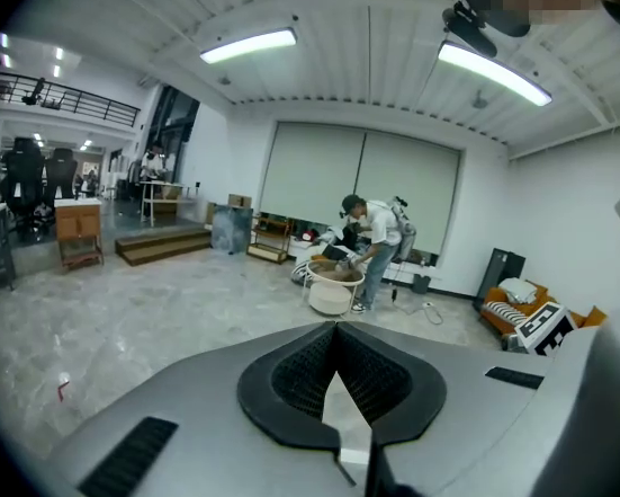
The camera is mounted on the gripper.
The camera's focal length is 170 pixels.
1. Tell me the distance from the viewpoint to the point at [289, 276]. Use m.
2.477 m
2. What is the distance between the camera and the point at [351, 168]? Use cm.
274.4 cm
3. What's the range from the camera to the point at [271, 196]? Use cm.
322.8 cm
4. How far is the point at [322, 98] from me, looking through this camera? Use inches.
92.1 in
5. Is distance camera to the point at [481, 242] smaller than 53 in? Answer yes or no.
No
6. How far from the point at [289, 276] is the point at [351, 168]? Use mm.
2094 mm
